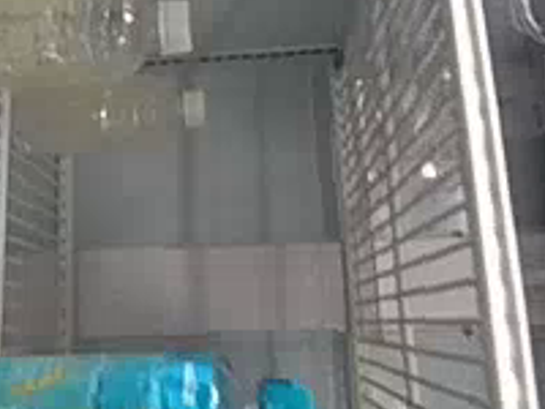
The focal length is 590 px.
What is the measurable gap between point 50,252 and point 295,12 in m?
0.318

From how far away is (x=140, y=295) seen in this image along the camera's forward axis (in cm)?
56.9

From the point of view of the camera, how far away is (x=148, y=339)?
56.3cm

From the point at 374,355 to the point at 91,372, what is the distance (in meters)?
0.298

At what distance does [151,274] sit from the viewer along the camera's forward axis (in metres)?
0.574

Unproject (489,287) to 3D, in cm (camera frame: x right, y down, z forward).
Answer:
(8.1, 3.2, 24.1)

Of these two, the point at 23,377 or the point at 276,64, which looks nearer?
the point at 23,377

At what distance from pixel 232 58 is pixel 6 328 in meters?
0.344

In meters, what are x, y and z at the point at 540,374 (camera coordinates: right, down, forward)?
(0.241, 0.156, 0.581)

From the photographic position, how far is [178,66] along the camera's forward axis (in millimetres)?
606

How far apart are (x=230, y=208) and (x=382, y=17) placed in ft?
0.831

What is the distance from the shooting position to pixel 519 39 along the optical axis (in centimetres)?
31.3

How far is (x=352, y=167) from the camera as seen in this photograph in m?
0.546

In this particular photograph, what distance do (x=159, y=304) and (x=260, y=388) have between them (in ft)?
0.985

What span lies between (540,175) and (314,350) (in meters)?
0.273

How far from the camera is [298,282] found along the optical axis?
57.7 centimetres

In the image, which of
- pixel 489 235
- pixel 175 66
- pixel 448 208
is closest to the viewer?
pixel 489 235

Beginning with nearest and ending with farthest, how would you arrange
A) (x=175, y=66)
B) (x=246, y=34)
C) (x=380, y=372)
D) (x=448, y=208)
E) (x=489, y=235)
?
1. (x=489, y=235)
2. (x=448, y=208)
3. (x=380, y=372)
4. (x=246, y=34)
5. (x=175, y=66)

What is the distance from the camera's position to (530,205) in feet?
1.978

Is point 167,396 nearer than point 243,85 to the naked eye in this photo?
Yes

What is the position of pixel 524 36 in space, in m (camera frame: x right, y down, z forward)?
(0.119, -0.080, 0.303)

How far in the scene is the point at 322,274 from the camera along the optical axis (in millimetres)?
579
